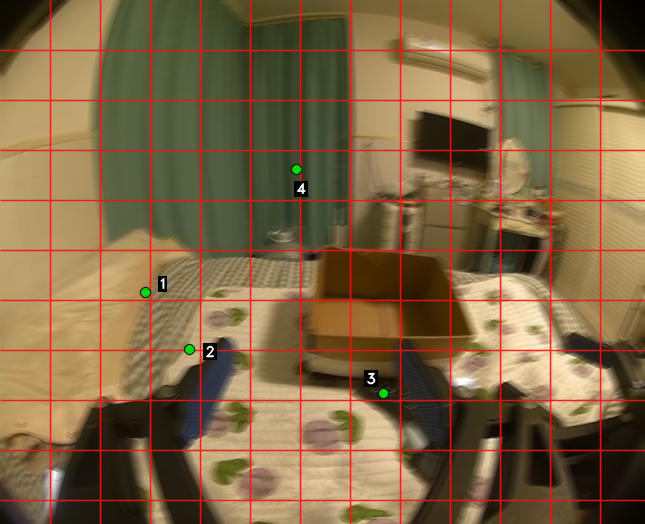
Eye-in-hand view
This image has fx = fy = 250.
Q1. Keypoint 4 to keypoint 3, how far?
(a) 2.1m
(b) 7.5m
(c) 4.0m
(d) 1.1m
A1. a

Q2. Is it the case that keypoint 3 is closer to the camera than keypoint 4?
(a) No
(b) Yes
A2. b

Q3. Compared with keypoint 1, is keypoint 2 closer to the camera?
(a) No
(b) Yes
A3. b

